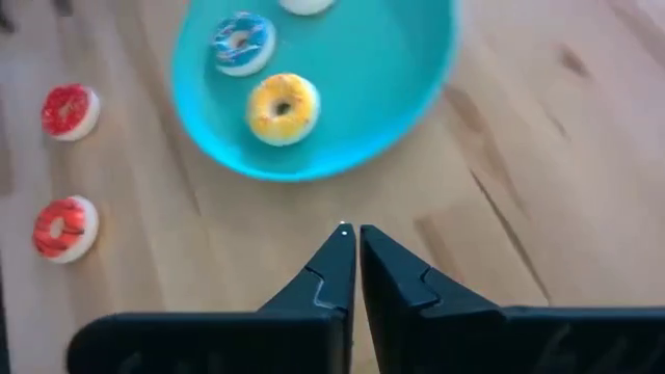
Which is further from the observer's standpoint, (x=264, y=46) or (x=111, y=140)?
(x=111, y=140)

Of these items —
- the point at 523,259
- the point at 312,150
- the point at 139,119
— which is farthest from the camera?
the point at 139,119

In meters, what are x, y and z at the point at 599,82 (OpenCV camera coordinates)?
(0.158, -0.061, 0.196)

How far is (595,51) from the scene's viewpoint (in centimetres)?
20.0

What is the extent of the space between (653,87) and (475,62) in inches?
3.77

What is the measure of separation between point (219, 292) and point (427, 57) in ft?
0.67

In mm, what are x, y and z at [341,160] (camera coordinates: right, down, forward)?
(7, -15, 207)

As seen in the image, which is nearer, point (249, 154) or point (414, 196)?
point (414, 196)

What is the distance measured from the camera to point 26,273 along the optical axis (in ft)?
0.88

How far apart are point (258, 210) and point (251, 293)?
5.4 cm

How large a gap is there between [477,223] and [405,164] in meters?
0.06

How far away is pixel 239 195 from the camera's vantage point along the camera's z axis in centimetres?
23.8

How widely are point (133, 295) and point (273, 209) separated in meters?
0.12

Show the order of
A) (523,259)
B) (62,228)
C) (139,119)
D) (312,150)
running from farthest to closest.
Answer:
(139,119) > (62,228) > (312,150) > (523,259)

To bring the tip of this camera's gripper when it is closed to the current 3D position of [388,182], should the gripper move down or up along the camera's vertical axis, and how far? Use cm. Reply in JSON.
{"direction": "up", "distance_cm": 2.1}

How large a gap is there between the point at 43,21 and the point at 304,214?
0.35 metres

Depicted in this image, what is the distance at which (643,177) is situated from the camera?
180 mm

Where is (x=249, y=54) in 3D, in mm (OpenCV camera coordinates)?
(-57, -93, 239)

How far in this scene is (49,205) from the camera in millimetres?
255

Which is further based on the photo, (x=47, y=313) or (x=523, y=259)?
(x=47, y=313)

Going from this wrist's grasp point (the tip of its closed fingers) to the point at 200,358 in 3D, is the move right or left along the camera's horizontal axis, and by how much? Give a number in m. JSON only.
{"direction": "left", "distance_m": 0.024}

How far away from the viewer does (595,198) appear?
18.3 centimetres

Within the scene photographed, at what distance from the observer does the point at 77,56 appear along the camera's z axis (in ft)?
1.03

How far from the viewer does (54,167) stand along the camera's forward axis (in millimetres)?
287

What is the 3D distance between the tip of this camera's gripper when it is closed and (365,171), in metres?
0.11

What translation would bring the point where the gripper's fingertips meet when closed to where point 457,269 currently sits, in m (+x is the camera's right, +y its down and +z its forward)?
(0.062, 0.029, 0.083)

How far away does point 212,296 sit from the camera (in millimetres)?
225
